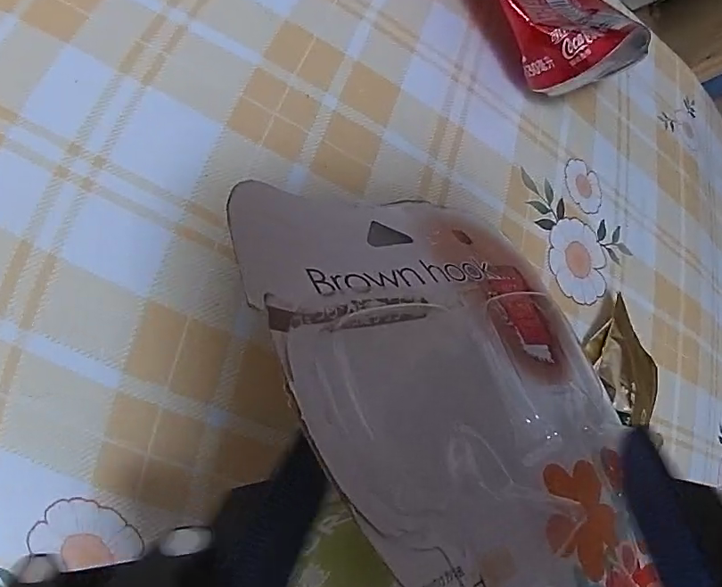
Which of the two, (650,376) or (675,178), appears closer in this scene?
(650,376)

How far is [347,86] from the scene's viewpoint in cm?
17.8

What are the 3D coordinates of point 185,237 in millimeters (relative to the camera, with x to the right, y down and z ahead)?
(-48, -15, 143)

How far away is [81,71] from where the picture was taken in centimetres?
13.4

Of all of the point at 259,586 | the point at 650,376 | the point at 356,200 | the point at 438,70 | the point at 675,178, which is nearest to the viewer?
the point at 259,586

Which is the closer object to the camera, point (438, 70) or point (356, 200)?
point (356, 200)

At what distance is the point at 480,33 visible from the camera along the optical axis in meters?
0.22

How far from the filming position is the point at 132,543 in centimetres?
11.9

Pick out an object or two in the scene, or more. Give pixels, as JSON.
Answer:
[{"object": "clear plastic hook package", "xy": [465, 410]}]

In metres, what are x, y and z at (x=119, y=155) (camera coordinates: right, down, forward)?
(-0.067, -0.036, 0.137)

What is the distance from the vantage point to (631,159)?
26.2cm

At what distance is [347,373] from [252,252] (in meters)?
0.03

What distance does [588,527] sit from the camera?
0.350ft

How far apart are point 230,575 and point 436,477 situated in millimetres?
42

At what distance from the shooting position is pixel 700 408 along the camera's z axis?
0.25 metres

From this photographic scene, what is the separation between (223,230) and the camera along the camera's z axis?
148 millimetres

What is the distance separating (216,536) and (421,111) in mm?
159

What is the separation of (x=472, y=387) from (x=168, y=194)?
94 mm
